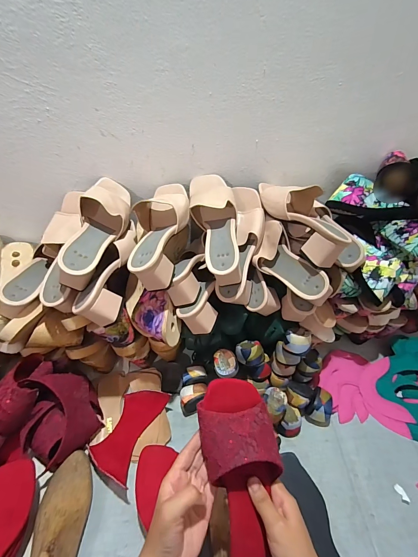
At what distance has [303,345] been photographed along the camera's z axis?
0.562m

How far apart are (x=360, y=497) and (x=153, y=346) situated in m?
0.454

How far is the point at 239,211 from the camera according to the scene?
1.938 ft

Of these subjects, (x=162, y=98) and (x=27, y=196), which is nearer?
(x=162, y=98)

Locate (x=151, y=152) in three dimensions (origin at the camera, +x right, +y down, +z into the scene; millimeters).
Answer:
(-110, -242, 567)

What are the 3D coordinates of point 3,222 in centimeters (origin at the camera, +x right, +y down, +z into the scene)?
(-44.6, -12.2, 64.2)

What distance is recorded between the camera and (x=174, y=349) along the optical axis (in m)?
0.621

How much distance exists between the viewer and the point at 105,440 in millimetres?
562

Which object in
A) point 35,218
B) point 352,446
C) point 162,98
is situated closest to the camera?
point 162,98

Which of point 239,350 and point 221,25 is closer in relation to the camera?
point 221,25

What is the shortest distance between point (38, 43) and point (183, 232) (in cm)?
36.3

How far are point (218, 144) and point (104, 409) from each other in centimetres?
57.4

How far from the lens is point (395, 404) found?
0.612 m

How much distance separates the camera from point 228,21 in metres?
0.446

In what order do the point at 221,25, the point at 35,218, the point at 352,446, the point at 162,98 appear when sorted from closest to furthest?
the point at 221,25 < the point at 162,98 < the point at 352,446 < the point at 35,218

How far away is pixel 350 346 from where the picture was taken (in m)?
0.713

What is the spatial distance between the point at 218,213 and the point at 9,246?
457 millimetres

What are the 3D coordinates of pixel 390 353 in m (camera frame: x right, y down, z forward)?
(0.425, 0.176, 0.688)

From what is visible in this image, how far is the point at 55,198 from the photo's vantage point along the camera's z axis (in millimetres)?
610

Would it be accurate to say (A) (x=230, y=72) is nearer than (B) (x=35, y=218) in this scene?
Yes

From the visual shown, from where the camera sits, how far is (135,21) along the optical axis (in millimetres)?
432

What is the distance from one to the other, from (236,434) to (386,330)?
518 mm

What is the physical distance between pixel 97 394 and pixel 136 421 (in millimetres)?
102
